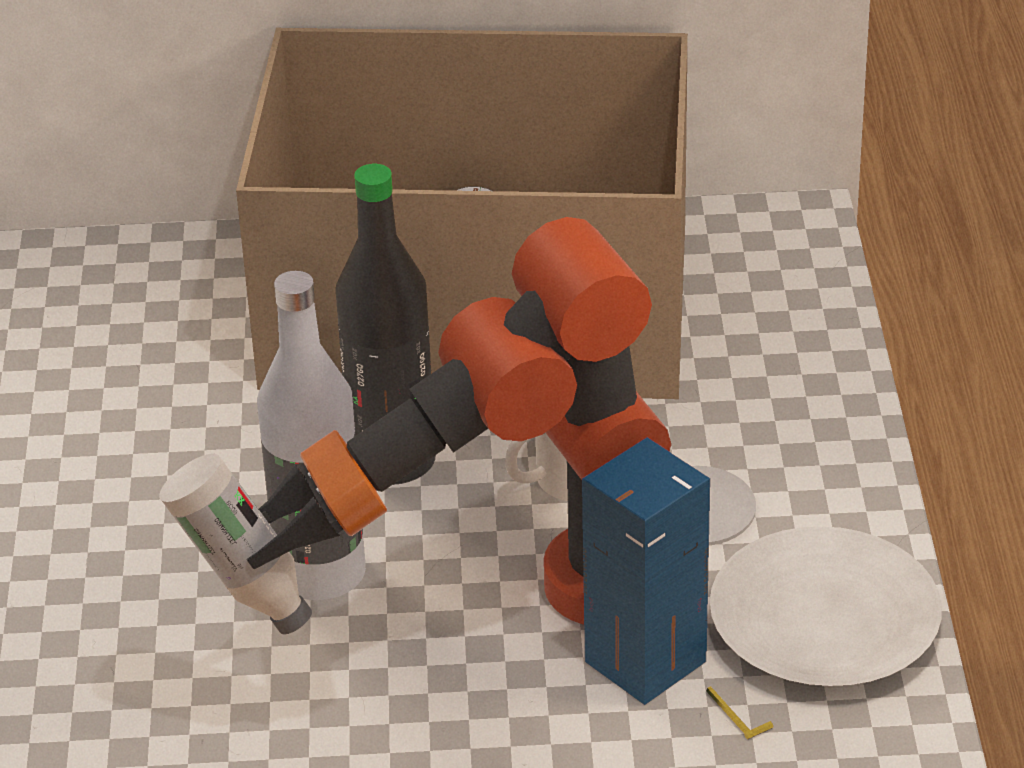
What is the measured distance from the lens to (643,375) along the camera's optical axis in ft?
8.453

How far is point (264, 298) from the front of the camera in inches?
100.42

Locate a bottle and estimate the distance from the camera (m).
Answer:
[381, 310], 2.393 m

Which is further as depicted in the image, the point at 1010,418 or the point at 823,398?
the point at 1010,418

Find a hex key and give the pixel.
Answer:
(736, 719)

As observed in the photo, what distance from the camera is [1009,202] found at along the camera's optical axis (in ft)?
12.894

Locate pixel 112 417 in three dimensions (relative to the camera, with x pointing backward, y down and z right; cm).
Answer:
(-259.3, 3.0, -35.7)

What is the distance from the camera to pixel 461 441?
7.182ft

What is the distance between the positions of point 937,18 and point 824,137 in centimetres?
156.4

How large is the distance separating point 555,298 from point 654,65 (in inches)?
22.51

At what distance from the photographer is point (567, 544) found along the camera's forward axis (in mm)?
2394

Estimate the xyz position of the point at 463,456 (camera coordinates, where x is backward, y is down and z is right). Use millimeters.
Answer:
(-2538, 63, -42)

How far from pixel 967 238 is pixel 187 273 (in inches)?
56.85

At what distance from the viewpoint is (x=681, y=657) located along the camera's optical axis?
2.301 m

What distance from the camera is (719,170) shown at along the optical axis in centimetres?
281.6

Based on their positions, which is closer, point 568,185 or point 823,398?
point 823,398

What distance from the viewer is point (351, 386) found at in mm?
2459

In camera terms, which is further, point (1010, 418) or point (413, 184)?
point (1010, 418)

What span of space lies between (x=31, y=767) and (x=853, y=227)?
0.985m
